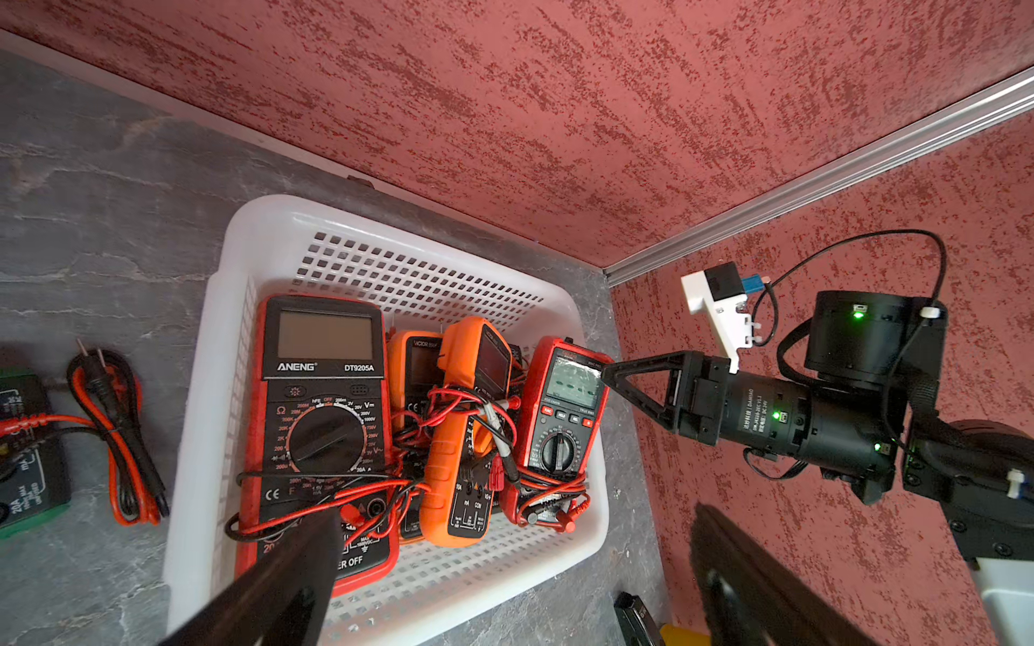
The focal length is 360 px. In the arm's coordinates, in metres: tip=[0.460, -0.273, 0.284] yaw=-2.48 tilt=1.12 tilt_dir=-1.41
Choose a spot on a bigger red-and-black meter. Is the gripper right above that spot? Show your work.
Bigger red-and-black meter: pixel (321, 425)
Where the gripper would land: (260, 512)
Error right in the image ≈ 0.005 m
Error up in the image ≈ 0.051 m
Image right, in the arm's axes = (cos(yaw), sin(yaw)) = (cos(-2.48), sin(-2.48)) = (-0.789, -0.614)
Image up, in the arm's axes = (-sin(yaw), cos(yaw)) = (0.614, -0.789)
Move = error right × image right + error up × image up = 0.005 × (-0.789, -0.614) + 0.051 × (0.614, -0.789) = (0.027, -0.043) m
New position = tip + move = (0.460, -0.273) + (0.027, -0.043) = (0.487, -0.316) m
Distance to move = √(0.027² + (-0.043)²) = 0.051 m
Lined up (within 0.02 m)? 0.051 ≥ 0.02, so no
